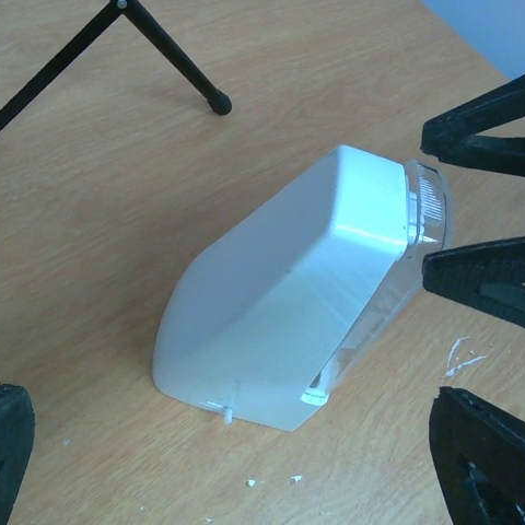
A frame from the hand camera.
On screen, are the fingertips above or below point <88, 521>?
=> The fingertips appear above point <88, 521> in the camera image.
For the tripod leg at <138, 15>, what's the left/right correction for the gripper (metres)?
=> About 0.064 m to the left.
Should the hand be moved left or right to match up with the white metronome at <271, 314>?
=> For the white metronome at <271, 314>, it's right.
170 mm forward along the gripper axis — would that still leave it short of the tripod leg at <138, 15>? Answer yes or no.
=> Yes.
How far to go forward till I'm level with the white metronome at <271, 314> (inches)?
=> 2.9 in or so.
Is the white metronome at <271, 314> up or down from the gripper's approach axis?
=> It's down in the gripper's frame.
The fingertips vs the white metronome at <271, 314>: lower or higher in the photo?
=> The fingertips are lower in the photo.
